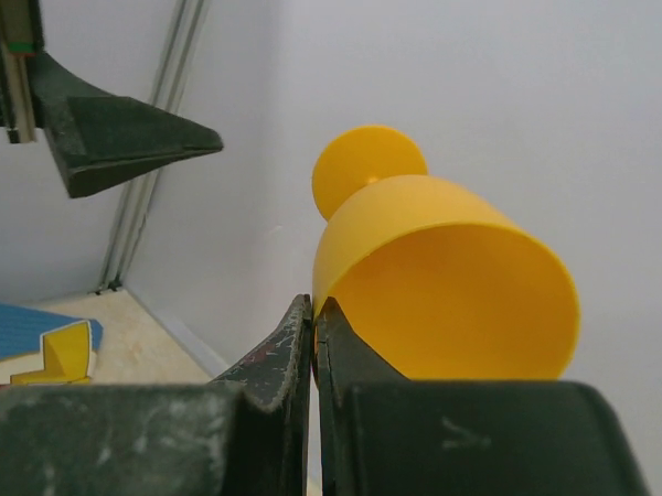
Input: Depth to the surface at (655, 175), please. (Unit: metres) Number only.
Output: 0.380
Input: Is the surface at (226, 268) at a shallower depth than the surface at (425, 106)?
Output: no
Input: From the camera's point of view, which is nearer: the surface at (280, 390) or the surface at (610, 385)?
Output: surface at (280, 390)
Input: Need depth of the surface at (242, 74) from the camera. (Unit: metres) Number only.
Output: 0.597
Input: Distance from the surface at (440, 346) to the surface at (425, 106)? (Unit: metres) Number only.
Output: 0.359
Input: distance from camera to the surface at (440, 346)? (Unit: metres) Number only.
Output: 0.179
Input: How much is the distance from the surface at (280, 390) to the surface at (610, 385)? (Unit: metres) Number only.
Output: 0.456
